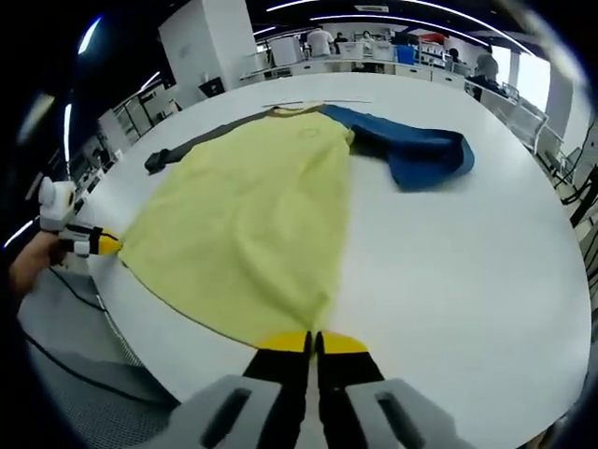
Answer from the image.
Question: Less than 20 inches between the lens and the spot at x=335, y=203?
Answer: yes

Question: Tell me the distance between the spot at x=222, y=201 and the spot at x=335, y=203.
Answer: about 5 inches

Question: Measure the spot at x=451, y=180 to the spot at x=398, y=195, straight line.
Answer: about 3 inches

